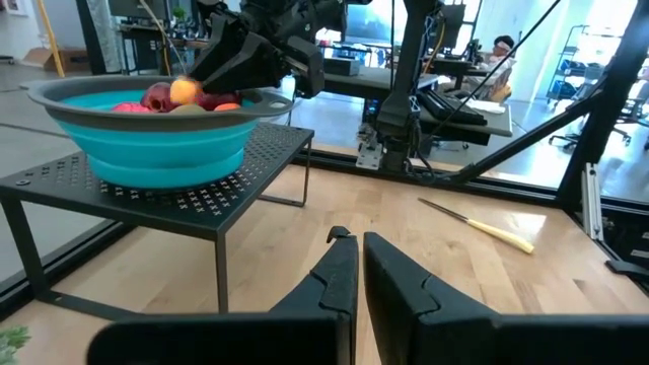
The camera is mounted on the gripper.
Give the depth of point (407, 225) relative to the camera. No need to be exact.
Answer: About 22 inches.
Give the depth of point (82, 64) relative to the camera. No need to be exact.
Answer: About 202 inches.
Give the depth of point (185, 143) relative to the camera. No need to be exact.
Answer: About 10 inches.
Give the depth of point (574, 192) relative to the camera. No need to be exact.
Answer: About 26 inches.
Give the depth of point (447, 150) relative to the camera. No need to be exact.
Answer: About 42 inches.
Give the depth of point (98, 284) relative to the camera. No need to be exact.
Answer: About 14 inches.
